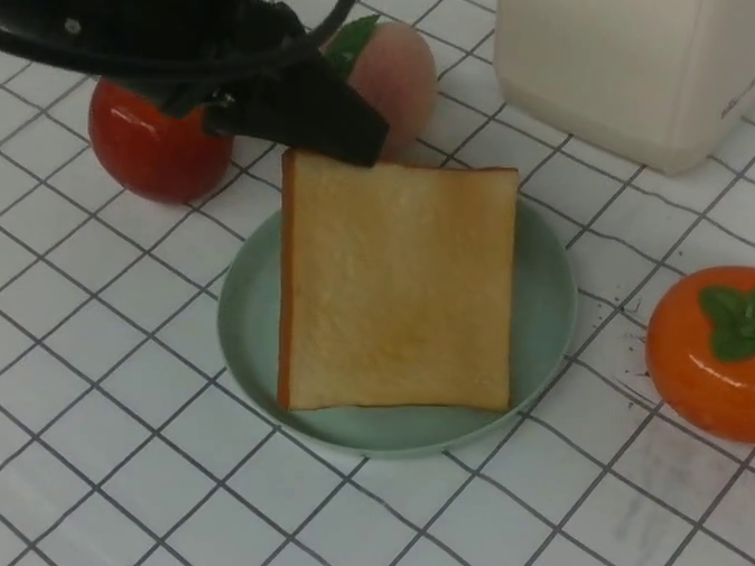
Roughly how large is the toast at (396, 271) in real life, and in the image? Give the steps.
Actual span ≈ 11.4 cm
Endpoints: (393, 406), (400, 165)
Span in pixels = √((400 − 393)² + (406 − 165)²) = 241 px
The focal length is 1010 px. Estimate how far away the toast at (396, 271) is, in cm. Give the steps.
Distance from the camera = focal length × actual span / span in pixels = 1010 × 11.4 / 241 = 47.8 cm
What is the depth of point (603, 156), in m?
0.589
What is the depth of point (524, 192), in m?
0.583
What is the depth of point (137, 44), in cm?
38.0
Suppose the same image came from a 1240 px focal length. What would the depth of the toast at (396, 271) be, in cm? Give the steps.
Distance from the camera = focal length × actual span / span in pixels = 1240 × 11.4 / 241 = 58.7 cm
